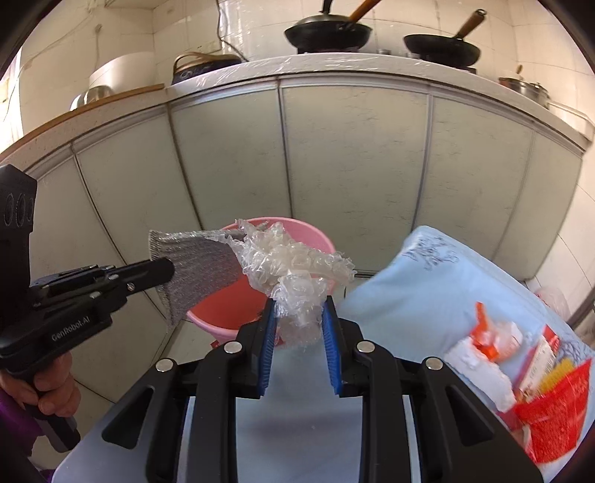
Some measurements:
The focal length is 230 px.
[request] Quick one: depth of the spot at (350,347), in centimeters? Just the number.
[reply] 8
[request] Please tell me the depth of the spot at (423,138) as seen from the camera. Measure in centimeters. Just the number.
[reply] 49
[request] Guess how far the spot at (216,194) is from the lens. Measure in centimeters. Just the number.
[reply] 74
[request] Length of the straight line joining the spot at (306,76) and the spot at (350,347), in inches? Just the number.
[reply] 24
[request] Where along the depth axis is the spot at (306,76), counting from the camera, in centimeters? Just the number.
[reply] 46
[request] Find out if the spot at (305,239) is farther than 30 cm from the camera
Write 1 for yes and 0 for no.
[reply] 1
